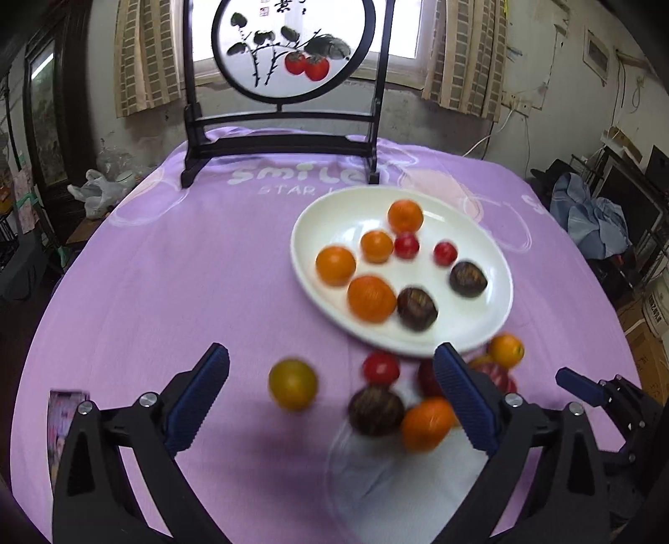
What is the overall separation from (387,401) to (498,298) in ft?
0.58

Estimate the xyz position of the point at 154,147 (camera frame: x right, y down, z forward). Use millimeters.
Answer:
(-867, -630, 932)

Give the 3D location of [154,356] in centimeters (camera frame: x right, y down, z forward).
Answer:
(-16.6, 7.6, 19.1)

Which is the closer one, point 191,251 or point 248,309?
point 248,309

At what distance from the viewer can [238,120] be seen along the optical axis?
0.38 m

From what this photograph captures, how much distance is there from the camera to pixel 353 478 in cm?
14.5

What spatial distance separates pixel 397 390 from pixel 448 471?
0.286 feet

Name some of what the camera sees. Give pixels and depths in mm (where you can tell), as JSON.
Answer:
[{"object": "purple cloth", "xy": [188, 272], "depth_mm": 261}, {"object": "striped fruit", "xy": [496, 375]}, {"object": "red fruit", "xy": [427, 379], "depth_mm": 174}, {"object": "white plate", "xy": [473, 331], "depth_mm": 221}]

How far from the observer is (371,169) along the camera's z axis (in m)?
0.41

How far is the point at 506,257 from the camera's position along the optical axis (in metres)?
0.31

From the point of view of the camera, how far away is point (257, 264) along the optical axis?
0.28m

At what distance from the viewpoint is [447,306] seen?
0.25 metres

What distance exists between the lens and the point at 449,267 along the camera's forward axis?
0.29m

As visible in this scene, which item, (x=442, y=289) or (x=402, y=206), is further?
(x=402, y=206)

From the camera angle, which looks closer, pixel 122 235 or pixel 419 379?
pixel 419 379

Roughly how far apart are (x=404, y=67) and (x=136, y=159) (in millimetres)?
1347

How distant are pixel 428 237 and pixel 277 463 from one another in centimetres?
30.7

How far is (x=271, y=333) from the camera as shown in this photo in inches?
8.82
